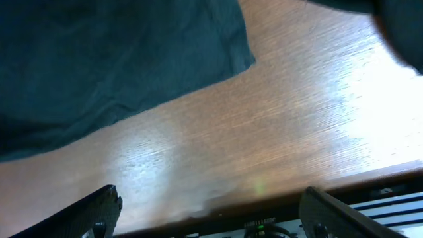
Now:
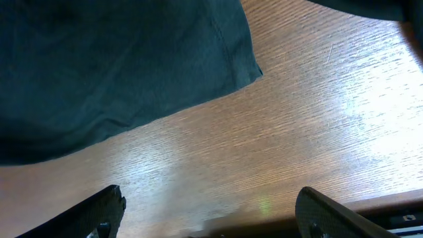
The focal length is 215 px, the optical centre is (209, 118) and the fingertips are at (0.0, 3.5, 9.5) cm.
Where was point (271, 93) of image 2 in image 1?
[264, 79]
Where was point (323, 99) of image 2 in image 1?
[309, 84]
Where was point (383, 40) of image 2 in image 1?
[358, 32]
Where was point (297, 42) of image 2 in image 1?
[285, 33]
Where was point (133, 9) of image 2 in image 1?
[142, 3]
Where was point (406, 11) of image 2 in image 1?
[376, 6]
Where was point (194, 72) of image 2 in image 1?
[196, 60]
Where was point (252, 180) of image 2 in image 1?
[248, 160]
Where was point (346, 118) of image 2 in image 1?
[329, 100]
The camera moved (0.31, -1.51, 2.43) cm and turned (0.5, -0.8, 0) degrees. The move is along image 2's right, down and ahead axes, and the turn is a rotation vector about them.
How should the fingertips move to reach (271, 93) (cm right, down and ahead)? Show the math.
In image 1: (264, 79)
Lens distortion: small, but the shift is too small to rely on once the turn is undone
Depth ≈ 18.1 cm
Right of the camera = (x − centre x) × depth / focal length = (271 − 209) × 18.1 / 215 = 5.2 cm
Down from the camera = (y − centre y) × depth / focal length = (93 − 118) × 18.1 / 215 = -2.1 cm
From the fingertips = (right, down, depth) − fingertips = (5.2, -2.1, 18.1) − (0.0, 3.5, 9.5) = (5.2, -5.6, 8.6) cm
Between the fingers? no
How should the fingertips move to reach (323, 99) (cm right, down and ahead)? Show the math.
In image 1: (309, 84)
Lens distortion: small, but the shift is too small to rely on once the turn is undone
Depth ≈ 17.5 cm
Right of the camera = (x − centre x) × depth / focal length = (323 − 209) × 17.5 / 215 = 9.3 cm
Down from the camera = (y − centre y) × depth / focal length = (99 − 118) × 17.5 / 215 = -1.5 cm
From the fingertips = (right, down, depth) − fingertips = (9.3, -1.5, 17.5) − (0.0, 3.5, 9.5) = (9.3, -5.0, 8.0) cm
Between the fingers? no
